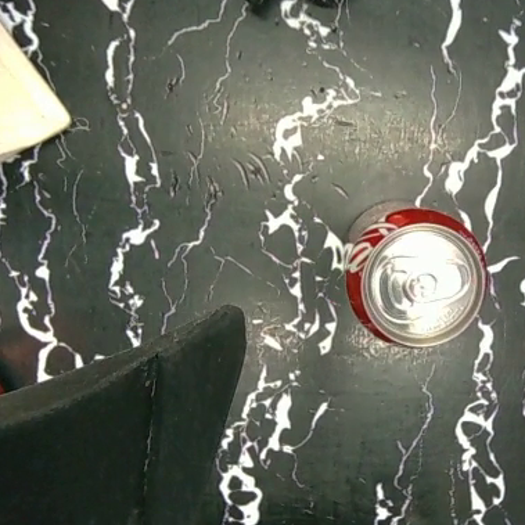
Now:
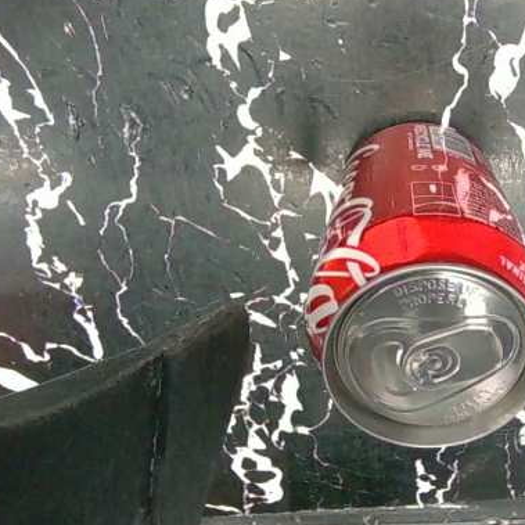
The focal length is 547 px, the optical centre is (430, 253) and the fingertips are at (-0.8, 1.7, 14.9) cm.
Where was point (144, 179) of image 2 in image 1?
[210, 228]
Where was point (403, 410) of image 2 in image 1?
[406, 320]
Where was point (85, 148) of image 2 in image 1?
[176, 204]
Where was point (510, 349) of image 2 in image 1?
[467, 283]
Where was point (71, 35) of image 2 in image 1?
[189, 132]
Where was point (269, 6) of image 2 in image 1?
[316, 127]
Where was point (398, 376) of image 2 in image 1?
[403, 296]
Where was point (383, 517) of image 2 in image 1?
out of view
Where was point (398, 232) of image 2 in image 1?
[406, 216]
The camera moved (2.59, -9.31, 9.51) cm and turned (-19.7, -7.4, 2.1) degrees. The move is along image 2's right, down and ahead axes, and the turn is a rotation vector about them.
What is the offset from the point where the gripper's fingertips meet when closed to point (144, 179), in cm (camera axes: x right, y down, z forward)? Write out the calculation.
Same point in image 1: (210, 228)
Lens distortion: small
With the camera's turn undone = (210, 228) rotated by (19.7, 7.4, -2.1) degrees = (272, 41)
Shift in y = 41 - 179 = -138 px
Pixels from centre = 41 - 253 = -212 px
Depth = (focal length × move down - pixels from centre × move ahead) / shift = (547 × (-9.31) - (-212) × 9.51) / (-138) = (-5092.57 - (-2016.12)) / (-138) = -3076.45 / (-138) = 22.3 cm
Right of the camera = (x - centre x) × depth / focal length = (144 - 430) × 22.3 / 547 = -11.7 cm
Down from the camera = (y - centre y) × depth / focal length = (179 - 253) × 22.3 / 547 = -3.0 cm
Offset = (right, down, depth) - fingertips = (-11.7, -3.0, 22.3) - (-0.8, 1.7, 14.9) = (-10.9, -4.7, 7.4) cm
Is that point where the fingertips would close? no
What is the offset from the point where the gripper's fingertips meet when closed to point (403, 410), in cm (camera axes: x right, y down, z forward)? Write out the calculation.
Same point in image 1: (406, 320)
Lens distortion: small
With the camera's turn undone = (406, 320) rotated by (19.7, 7.4, -2.1) degrees = (477, 129)
Shift in y = 129 - 410 = -281 px
Pixels from centre = 129 - 253 = -124 px
Depth = (focal length × move down - pixels from centre × move ahead) / shift = (547 × (-9.31) - (-124) × 9.51) / (-281) = (-5092.57 - (-1179.24)) / (-281) = -3913.33 / (-281) = 13.9 cm
Right of the camera = (x - centre x) × depth / focal length = (403 - 430) × 13.9 / 547 = -0.7 cm
Down from the camera = (y - centre y) × depth / focal length = (410 - 253) × 13.9 / 547 = 4.0 cm
Offset = (right, down, depth) - fingertips = (-0.7, 4.0, 13.9) - (-0.8, 1.7, 14.9) = (0.1, 2.3, -1.0) cm
Is that point where the fingertips would close? yes
